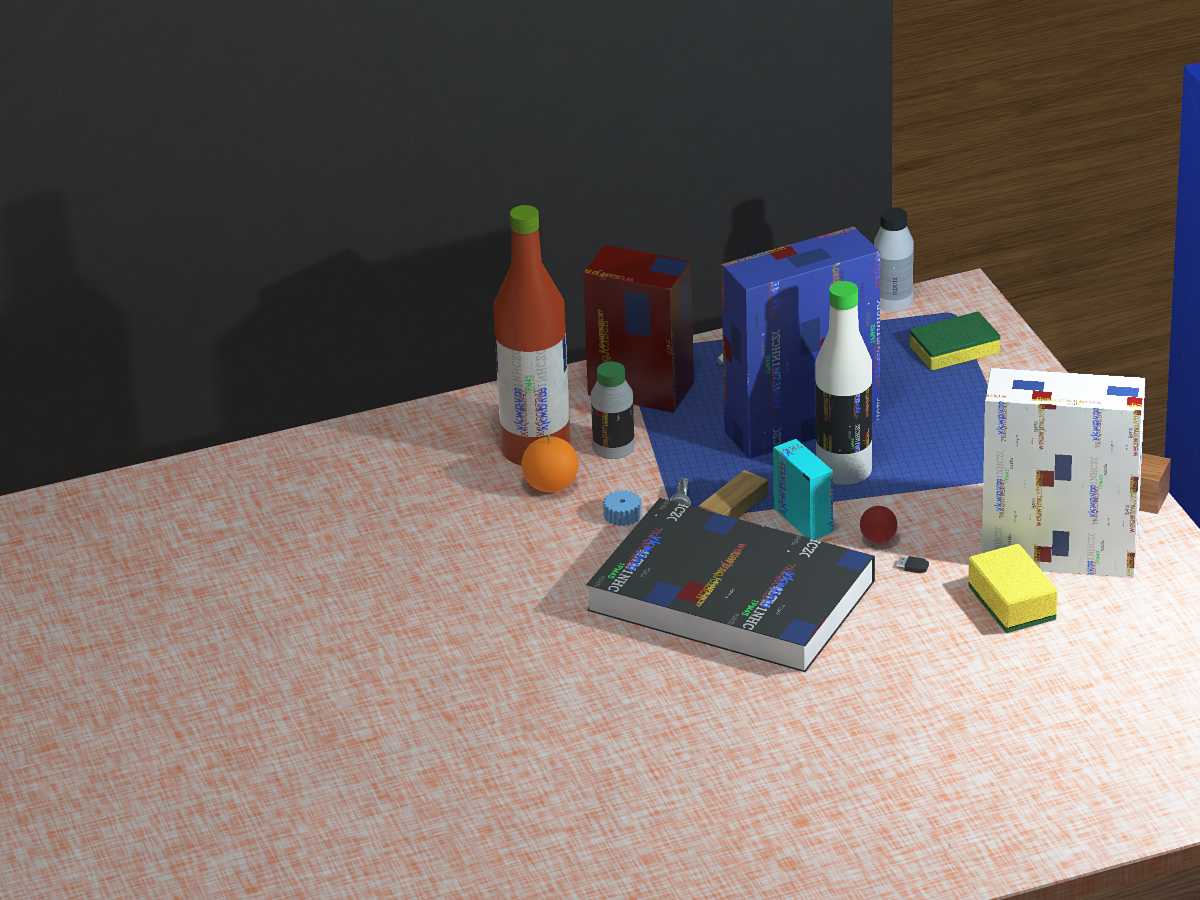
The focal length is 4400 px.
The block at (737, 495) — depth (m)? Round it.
4.7 meters.
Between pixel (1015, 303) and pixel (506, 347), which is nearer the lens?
Pixel (506, 347).
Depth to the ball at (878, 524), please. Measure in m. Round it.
4.6 meters.
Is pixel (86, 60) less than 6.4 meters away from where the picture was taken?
Yep.
